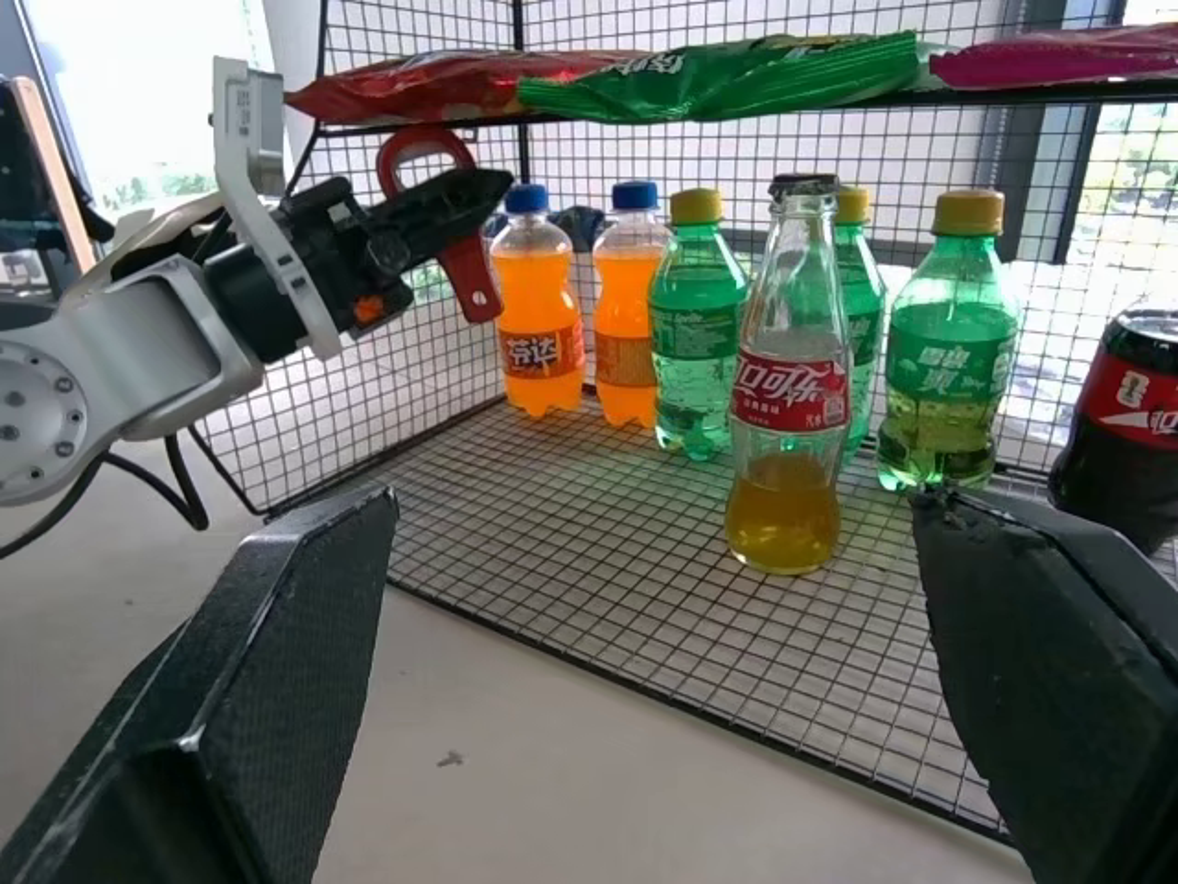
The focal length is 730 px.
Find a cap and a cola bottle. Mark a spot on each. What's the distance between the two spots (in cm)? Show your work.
Cap: at (967, 212), depth ≈ 32.9 cm
Cola bottle: at (792, 409), depth ≈ 30.3 cm
Offset across the image ≈ 12.6 cm
Depth offset = 32.9 - 30.3 = 2.6 cm
Distance = √(offset across the image² + depth offset²) = √(12.6² + 2.6²) = 12.9 cm
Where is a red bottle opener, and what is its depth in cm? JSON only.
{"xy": [464, 262], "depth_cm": 34.6}
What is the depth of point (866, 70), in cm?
21.2
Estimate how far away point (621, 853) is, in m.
0.220
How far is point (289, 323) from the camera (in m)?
0.288
